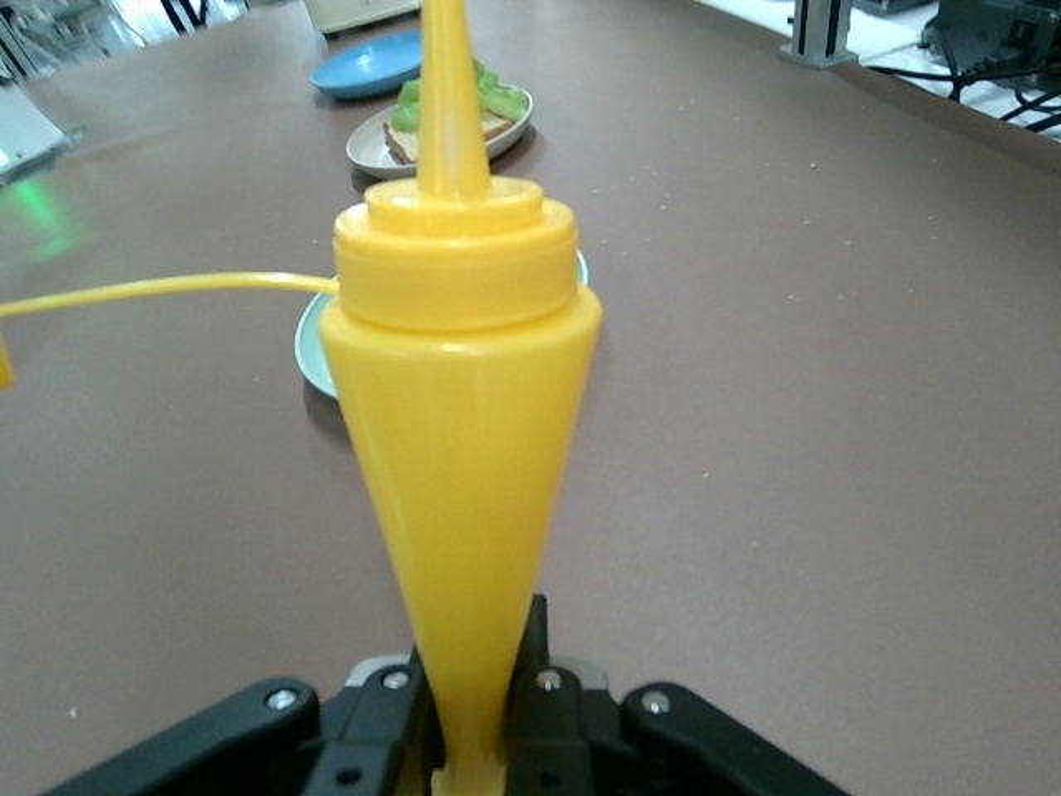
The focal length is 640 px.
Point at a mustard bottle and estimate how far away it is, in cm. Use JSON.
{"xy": [458, 330], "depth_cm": 7.8}
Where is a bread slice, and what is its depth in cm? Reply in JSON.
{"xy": [403, 145], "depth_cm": 65.3}
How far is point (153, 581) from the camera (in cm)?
33.5
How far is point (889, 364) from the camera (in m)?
0.35
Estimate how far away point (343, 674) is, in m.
0.28
